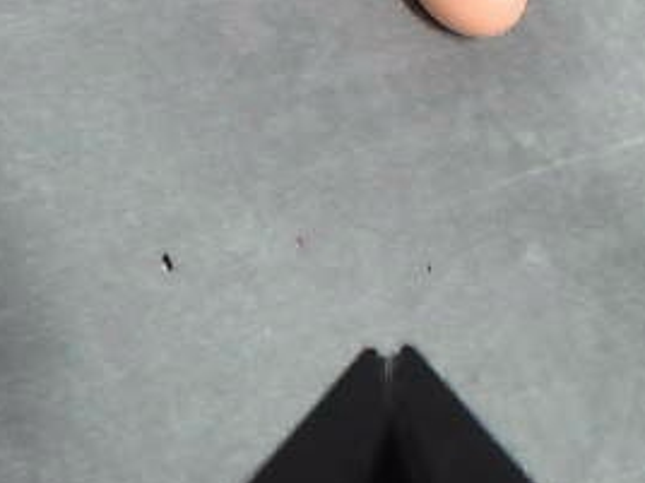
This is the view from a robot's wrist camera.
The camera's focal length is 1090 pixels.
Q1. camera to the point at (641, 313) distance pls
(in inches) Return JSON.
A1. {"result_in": 15.4}

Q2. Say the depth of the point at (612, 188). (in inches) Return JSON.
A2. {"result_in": 16.0}

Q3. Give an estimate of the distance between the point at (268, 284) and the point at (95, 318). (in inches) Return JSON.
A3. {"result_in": 2.1}

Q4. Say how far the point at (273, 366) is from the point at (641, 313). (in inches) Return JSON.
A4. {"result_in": 5.7}

